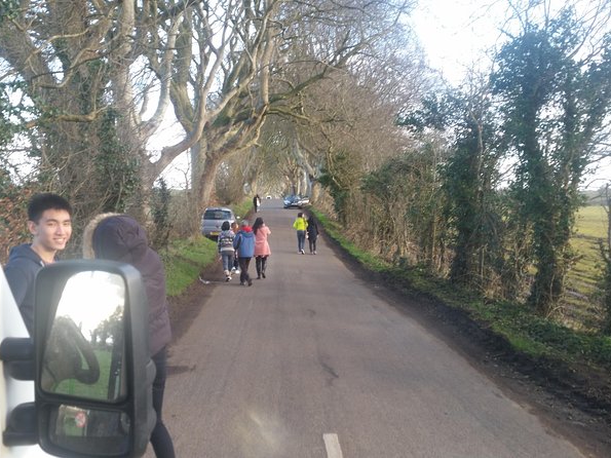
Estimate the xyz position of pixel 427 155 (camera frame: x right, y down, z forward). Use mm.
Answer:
(3587, -2156, 20105)

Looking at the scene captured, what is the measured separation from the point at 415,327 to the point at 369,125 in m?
17.0

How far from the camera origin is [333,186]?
38349mm

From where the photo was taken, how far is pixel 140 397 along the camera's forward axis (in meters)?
1.75

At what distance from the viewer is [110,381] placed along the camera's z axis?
6.00ft

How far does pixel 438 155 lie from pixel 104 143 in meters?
9.88

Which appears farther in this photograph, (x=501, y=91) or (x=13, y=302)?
(x=501, y=91)

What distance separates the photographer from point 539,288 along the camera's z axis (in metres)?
12.5

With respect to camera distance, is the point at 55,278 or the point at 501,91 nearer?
the point at 55,278

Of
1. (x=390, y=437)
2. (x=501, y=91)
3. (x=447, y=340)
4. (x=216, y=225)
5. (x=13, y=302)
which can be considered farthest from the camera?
(x=216, y=225)

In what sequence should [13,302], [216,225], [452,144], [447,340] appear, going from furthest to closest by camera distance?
[216,225] > [452,144] > [447,340] > [13,302]

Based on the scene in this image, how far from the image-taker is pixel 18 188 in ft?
31.8

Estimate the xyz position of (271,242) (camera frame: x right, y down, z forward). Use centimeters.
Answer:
(-161, 66, 3253)

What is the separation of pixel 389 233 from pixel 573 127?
15.4 metres

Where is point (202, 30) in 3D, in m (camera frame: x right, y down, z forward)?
(-2.99, -5.78, 19.91)

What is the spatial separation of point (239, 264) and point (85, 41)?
708 centimetres

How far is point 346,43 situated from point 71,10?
38.9 feet

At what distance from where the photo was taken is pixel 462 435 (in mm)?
6149

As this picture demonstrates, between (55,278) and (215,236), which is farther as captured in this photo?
(215,236)

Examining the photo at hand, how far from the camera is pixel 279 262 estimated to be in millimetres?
23716

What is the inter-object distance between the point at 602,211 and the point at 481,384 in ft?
14.6

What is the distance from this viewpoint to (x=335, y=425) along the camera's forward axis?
634cm

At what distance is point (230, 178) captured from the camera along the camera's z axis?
5336 cm
